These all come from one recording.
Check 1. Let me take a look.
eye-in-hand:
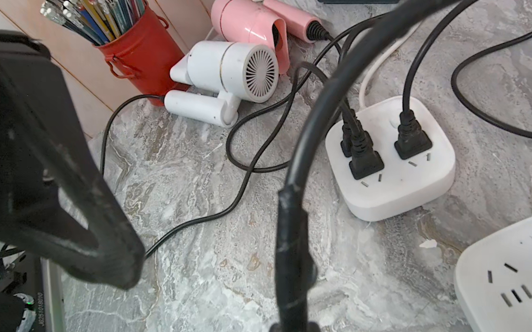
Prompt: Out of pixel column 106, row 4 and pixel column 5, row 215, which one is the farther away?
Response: pixel column 106, row 4

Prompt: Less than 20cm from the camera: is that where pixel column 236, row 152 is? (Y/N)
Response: N

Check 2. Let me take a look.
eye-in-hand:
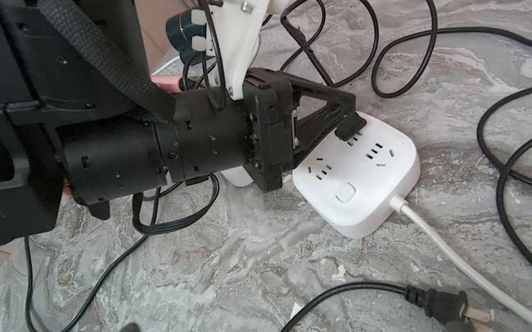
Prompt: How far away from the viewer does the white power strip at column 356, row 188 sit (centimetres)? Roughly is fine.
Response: 26cm

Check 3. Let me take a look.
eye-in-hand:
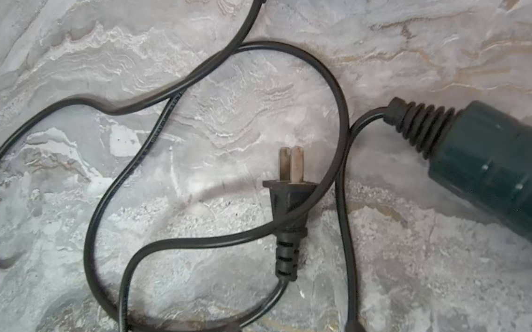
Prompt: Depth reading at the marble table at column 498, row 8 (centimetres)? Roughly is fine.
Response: 13cm

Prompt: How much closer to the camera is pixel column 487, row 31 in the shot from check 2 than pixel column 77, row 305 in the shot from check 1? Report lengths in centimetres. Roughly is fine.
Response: 7cm

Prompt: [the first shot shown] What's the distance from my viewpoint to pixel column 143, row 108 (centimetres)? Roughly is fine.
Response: 54cm

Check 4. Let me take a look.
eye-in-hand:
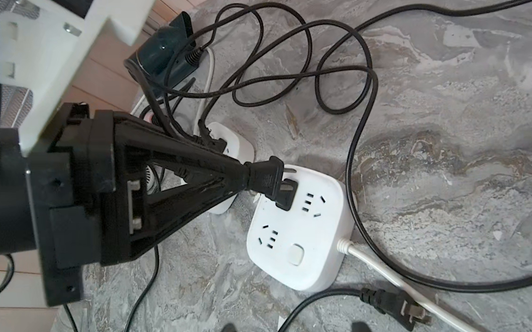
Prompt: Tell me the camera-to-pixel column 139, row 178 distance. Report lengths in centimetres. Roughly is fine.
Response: 17cm

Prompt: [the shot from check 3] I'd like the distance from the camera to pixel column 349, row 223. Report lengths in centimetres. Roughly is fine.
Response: 15cm

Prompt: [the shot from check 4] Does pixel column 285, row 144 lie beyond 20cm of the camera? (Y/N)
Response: Y

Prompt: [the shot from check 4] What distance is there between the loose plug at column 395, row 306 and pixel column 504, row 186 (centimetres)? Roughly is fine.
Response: 11cm

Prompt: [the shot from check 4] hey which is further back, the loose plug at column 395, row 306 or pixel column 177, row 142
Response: the loose plug at column 395, row 306

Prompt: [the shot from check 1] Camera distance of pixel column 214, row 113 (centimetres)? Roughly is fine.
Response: 40cm

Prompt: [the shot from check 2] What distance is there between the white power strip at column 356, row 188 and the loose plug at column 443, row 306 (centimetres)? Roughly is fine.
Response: 10cm

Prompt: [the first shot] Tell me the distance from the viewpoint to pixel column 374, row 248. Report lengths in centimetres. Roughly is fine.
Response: 25cm

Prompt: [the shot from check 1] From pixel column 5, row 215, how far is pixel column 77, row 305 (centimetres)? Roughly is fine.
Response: 31cm

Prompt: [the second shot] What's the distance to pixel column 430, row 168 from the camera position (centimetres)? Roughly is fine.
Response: 27cm

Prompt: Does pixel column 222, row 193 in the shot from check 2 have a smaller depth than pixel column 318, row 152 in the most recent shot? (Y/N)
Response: N

